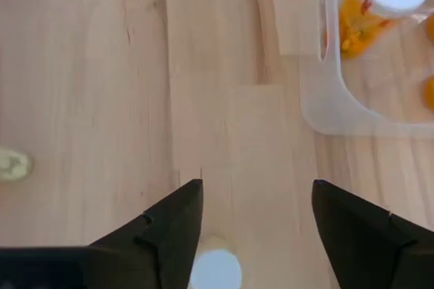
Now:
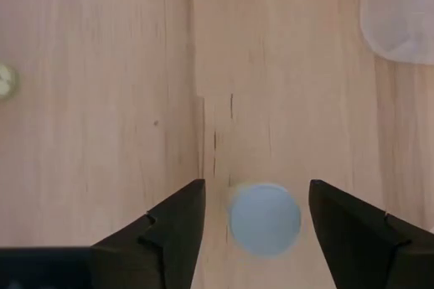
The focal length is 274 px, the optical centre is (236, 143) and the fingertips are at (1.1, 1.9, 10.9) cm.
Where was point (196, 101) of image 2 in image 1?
[173, 174]
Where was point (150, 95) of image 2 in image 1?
[137, 170]
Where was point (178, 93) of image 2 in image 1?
[159, 168]
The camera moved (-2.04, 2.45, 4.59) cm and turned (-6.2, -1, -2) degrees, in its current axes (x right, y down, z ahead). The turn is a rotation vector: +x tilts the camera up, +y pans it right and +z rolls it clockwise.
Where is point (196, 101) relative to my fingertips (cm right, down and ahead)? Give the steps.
In image 1: (173, 174)
Lens distortion: small
Corrected for the turn = (173, 174) rotated by (6.2, 1, 2) degrees = (178, 142)
Parallax in y = 142 − 101 = 41 px
Pixels from centre = 142 − 143 = -1 px
Depth = (focal length × move down − pixels from centre × move ahead) / parallax = (274 × 2.45 − (-1) × 4.59) / 41 = (671.3 − (-4.59)) / 41 = 675.89 / 41 = 16.5 cm
Right of the camera = (x − centre x) × depth / focal length = (196 − 236) × 16.5 / 274 = -2.4 cm
Down from the camera = (y − centre y) × depth / focal length = (101 − 143) × 16.5 / 274 = -2.5 cm
From the fingertips = (right, down, depth) − fingertips = (-2.4, -2.5, 16.5) − (1.1, 1.9, 10.9) = (-3.5, -4.4, 5.6) cm
Between the fingers? no
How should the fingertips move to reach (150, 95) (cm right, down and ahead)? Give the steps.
In image 1: (137, 170)
Lens distortion: small
Corrected for the turn = (137, 170) rotated by (6.2, 1, 2) degrees = (142, 137)
Parallax in y = 137 − 95 = 42 px
Pixels from centre = 137 − 143 = -6 px
Depth = (focal length × move down − pixels from centre × move ahead) / parallax = (274 × 2.45 − (-6) × 4.59) / 42 = (671.3 − (-27.54)) / 42 = 698.84 / 42 = 16.6 cm
Right of the camera = (x − centre x) × depth / focal length = (150 − 236) × 16.6 / 274 = -5.2 cm
Down from the camera = (y − centre y) × depth / focal length = (95 − 143) × 16.6 / 274 = -2.9 cm
From the fingertips = (right, down, depth) − fingertips = (-5.2, -2.9, 16.6) − (1.1, 1.9, 10.9) = (-6.3, -4.8, 5.7) cm
Between the fingers? no
